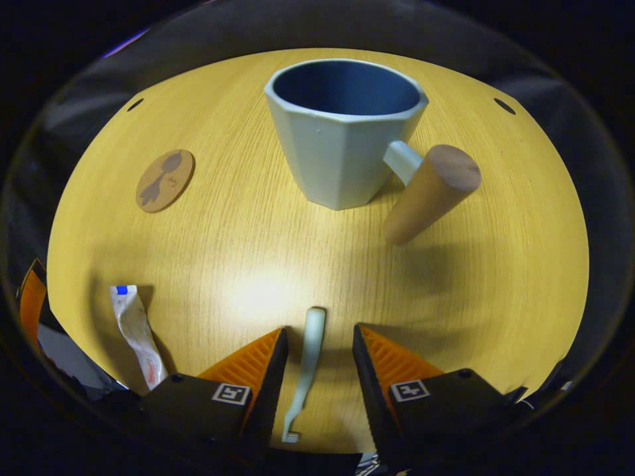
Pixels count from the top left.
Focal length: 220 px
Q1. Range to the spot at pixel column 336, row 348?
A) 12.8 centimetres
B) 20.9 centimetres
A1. A)

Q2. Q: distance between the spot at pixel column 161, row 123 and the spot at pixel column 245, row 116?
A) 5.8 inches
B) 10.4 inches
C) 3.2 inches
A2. A)

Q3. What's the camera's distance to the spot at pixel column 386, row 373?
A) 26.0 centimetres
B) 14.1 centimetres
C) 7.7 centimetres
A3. C)

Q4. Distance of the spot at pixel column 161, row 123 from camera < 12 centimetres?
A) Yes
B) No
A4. B)

